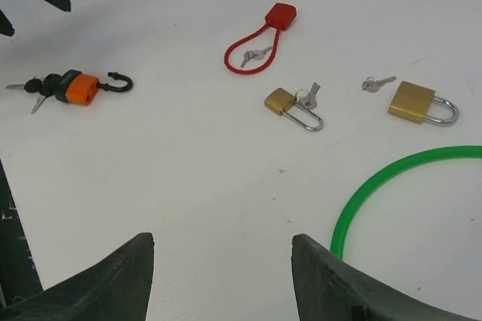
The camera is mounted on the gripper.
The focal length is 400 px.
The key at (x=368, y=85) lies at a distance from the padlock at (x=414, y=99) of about 5.8 cm.
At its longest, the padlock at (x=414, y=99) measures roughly 7.2 cm.
